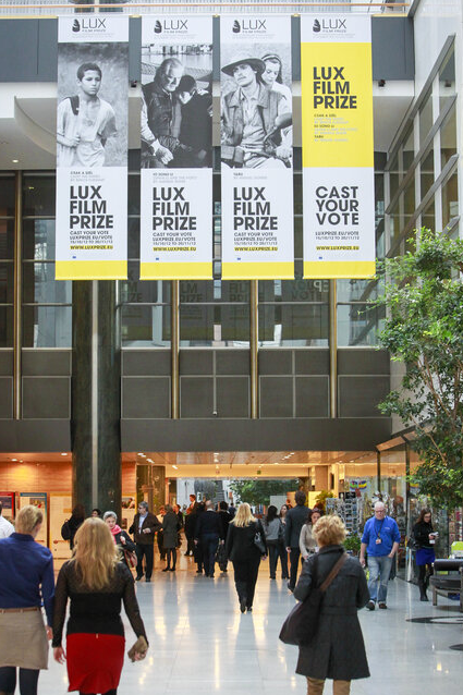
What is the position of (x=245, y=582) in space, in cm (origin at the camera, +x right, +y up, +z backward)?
(20, -337, -1557)

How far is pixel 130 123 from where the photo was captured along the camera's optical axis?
28.6 m

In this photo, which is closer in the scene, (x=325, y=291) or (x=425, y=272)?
(x=425, y=272)

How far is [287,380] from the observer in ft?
96.9

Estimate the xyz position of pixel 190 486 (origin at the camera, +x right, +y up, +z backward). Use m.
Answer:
(-2.85, -9.55, -74.55)

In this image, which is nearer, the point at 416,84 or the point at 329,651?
the point at 329,651

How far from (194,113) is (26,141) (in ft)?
22.9

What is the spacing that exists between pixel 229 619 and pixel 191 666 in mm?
4257

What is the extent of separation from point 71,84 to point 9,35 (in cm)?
374

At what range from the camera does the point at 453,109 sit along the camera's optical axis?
20987 mm

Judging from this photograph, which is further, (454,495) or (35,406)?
(35,406)

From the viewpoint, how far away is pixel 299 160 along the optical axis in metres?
30.8

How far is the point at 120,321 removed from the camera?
97.1 ft

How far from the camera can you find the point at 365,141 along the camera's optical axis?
22064 millimetres

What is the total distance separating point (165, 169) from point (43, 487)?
45.4 feet

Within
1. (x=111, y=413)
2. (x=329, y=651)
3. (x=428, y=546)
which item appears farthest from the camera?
(x=111, y=413)

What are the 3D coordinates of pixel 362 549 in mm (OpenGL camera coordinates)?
(1968, -3042, -16342)

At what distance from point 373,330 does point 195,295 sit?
4.95m

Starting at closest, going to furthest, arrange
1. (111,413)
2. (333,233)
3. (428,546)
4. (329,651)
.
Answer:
(329,651) → (428,546) → (333,233) → (111,413)

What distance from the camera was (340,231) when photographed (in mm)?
21458

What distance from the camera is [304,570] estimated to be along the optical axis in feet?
22.3

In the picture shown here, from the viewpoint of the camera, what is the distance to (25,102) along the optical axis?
26.1m

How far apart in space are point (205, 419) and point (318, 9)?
11.9 metres
